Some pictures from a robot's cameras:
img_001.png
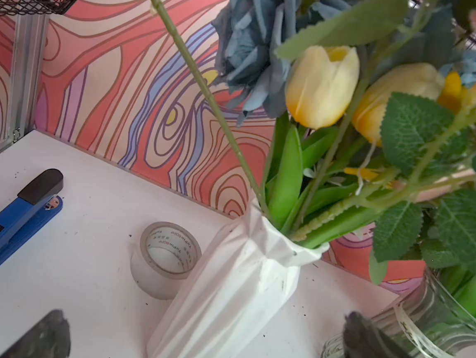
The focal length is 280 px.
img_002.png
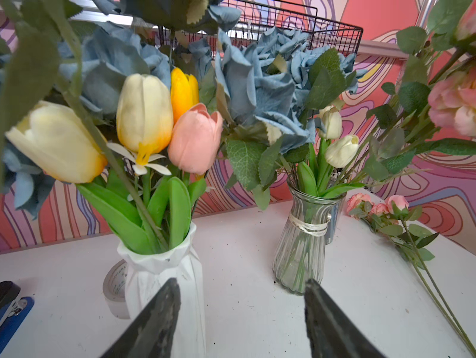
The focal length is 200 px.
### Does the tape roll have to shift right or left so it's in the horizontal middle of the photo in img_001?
right

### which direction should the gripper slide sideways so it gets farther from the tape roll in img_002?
right

